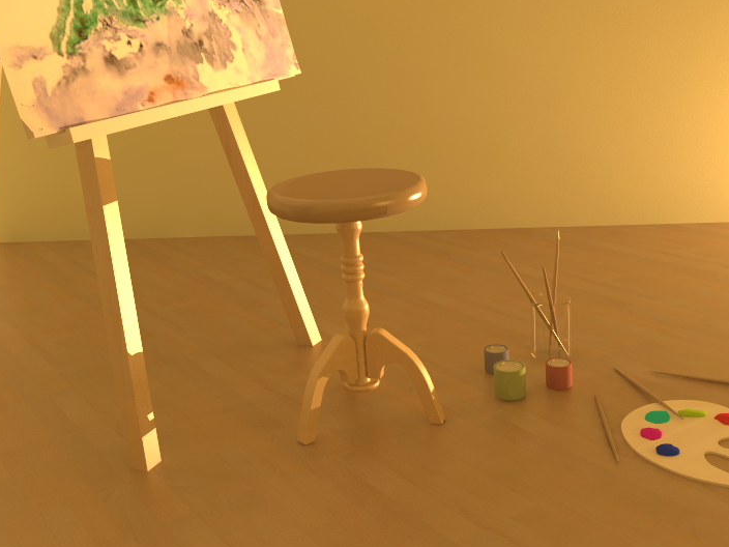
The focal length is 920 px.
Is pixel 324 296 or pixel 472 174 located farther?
pixel 472 174

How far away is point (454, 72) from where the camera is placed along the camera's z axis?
11.5 feet

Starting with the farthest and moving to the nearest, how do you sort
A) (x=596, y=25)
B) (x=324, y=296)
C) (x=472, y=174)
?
(x=472, y=174)
(x=596, y=25)
(x=324, y=296)

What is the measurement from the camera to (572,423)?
204 centimetres

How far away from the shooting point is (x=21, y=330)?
2895 mm

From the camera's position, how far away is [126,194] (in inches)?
154

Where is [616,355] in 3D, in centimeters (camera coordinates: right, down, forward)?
(64, 21, 238)

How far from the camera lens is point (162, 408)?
2.25m

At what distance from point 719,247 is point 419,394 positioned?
1.61 m

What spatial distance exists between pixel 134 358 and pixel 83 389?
534 mm

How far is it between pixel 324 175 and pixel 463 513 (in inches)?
32.3

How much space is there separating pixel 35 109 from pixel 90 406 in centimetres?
88

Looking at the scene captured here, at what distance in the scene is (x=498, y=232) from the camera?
3602 mm

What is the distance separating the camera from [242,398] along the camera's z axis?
7.48ft

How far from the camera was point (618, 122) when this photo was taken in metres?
3.46

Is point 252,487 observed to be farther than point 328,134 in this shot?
No

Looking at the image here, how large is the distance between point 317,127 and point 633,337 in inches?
65.5

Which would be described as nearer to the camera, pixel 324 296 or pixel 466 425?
pixel 466 425

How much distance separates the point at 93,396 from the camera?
236 cm

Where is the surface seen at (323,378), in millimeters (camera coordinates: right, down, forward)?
(-91, 231, 2020)

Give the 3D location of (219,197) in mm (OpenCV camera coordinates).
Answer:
(-613, -321, 3834)

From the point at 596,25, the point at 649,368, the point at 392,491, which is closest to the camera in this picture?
the point at 392,491

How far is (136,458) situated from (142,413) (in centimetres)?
10
